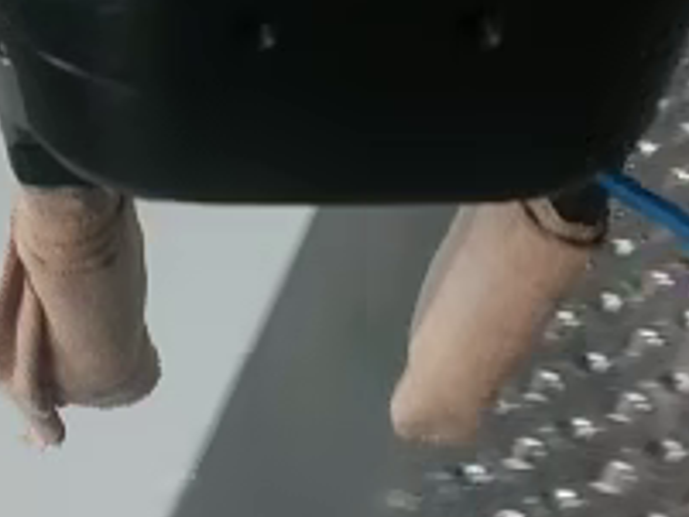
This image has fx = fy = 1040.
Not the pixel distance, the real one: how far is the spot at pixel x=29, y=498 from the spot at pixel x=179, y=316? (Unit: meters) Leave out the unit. 0.064
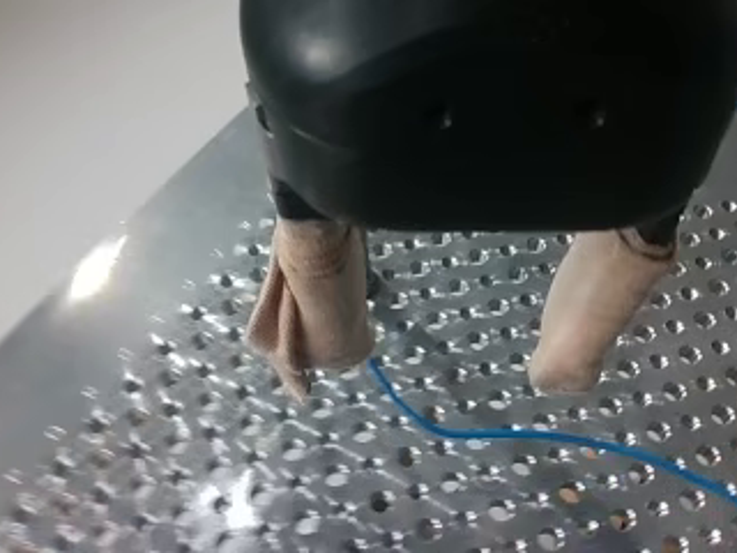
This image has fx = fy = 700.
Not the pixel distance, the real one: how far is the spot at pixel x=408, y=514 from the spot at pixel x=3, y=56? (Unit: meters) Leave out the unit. 0.342
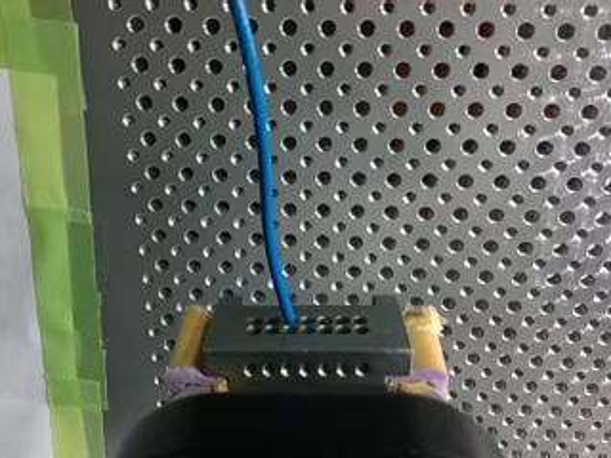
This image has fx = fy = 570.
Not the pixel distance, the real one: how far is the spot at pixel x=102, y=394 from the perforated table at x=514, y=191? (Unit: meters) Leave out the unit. 0.305
